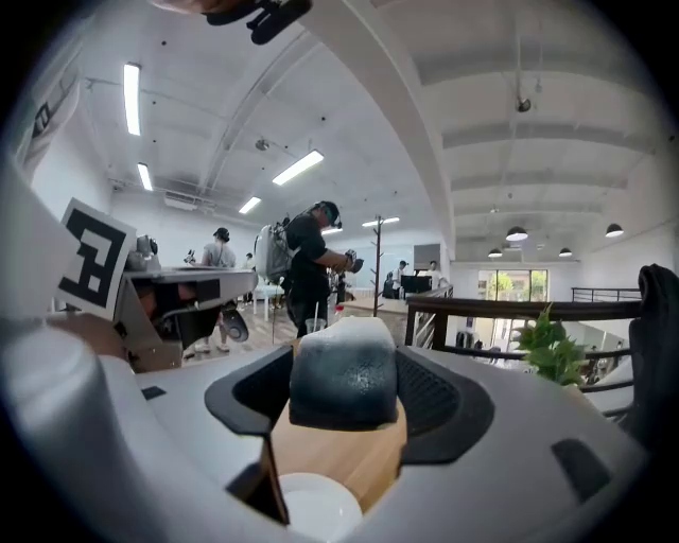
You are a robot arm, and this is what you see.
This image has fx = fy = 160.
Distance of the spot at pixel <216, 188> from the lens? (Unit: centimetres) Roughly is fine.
Around 400 cm
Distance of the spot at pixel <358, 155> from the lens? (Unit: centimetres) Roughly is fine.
Around 310 cm
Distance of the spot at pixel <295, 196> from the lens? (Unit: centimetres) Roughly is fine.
Around 510 cm
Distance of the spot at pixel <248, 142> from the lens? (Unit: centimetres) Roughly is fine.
Around 251 cm
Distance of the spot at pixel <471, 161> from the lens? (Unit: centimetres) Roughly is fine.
Around 261 cm
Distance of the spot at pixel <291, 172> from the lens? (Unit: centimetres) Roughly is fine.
Around 246 cm
